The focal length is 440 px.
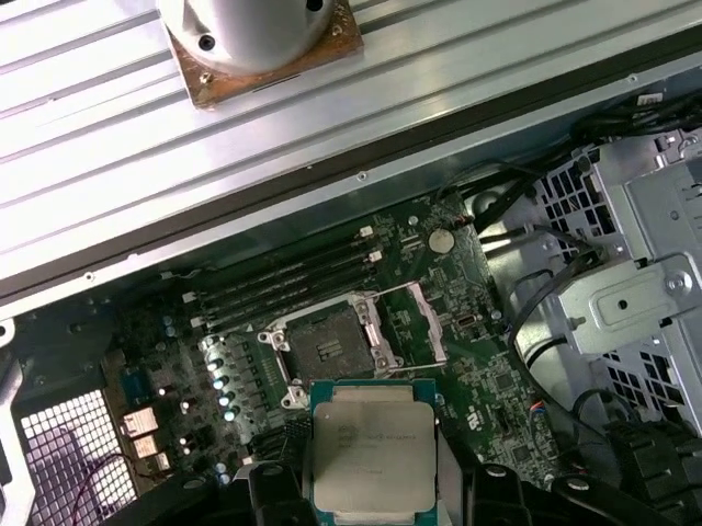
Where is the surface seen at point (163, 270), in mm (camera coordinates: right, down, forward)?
(-129, 2, 302)

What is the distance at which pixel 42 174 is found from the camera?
38.3 cm

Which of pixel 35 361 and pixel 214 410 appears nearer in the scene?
pixel 35 361

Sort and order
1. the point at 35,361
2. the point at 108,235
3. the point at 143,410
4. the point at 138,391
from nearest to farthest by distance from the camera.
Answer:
1. the point at 35,361
2. the point at 143,410
3. the point at 138,391
4. the point at 108,235

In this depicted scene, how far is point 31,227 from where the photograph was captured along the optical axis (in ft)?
1.25

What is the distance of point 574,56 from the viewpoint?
37.8cm

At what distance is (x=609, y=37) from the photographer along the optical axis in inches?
14.88

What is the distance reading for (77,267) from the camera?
204 mm

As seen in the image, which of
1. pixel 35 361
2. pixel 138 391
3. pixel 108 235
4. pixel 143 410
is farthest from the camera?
pixel 108 235

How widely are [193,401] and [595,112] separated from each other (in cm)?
36.0

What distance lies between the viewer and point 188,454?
0.34 metres

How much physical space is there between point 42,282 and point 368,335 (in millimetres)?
218

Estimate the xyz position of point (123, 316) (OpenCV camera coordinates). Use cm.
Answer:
(-18.4, 4.0, 35.4)

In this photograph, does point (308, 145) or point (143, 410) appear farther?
point (308, 145)

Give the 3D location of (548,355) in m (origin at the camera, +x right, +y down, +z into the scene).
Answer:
(0.167, 0.073, 0.360)

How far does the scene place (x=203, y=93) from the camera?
0.38 m

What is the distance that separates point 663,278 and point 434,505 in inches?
8.51

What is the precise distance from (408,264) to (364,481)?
0.22 meters

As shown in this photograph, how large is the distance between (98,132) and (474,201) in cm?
33.7

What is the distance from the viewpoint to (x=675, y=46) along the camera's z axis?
0.677 feet

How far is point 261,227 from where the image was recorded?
212mm

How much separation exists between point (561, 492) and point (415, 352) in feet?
0.80
